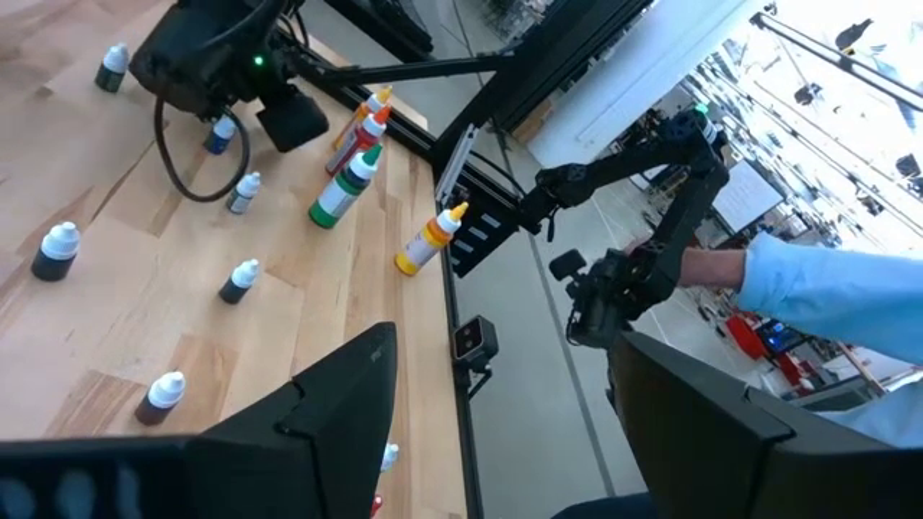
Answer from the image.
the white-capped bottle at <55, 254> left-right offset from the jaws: left: 26.7 cm
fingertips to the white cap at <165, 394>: 26.0 cm
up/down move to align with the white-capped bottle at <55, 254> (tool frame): down: 3.7 cm
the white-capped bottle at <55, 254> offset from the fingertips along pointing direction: 17.6 cm
